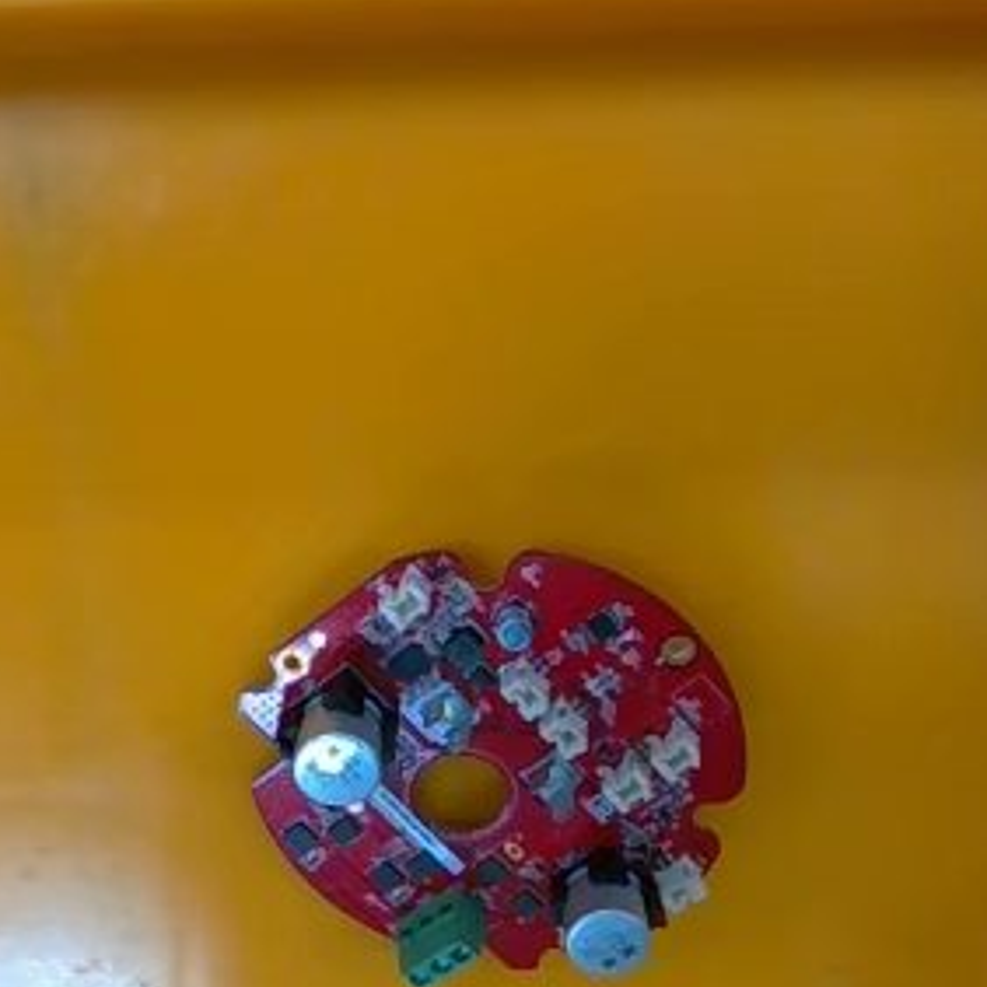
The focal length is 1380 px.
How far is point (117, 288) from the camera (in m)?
0.23
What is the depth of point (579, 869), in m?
0.26
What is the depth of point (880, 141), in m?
0.23
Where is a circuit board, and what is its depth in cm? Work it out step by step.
Location: (593, 712)
Opposite edges: (265, 689), (702, 804)
Apparent span = √((702 − 265)² + (804 − 689)²) = 452 px
Physical span ≈ 8.5 cm
Distance from the camera = focal length × physical span ÷ apparent span = 1380 × 8.5 ÷ 452 = 26.0 cm
